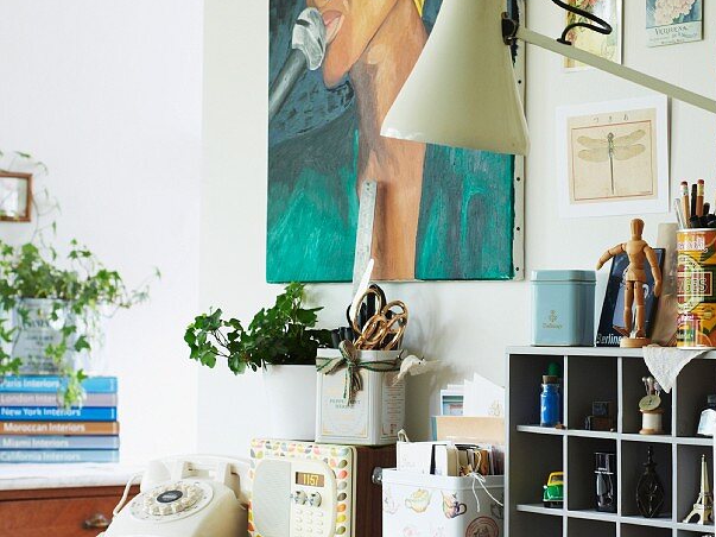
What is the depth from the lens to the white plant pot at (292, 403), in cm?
229.9
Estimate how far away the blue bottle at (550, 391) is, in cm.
184.8
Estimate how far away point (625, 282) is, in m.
1.84
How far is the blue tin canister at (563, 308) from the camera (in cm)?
186.1
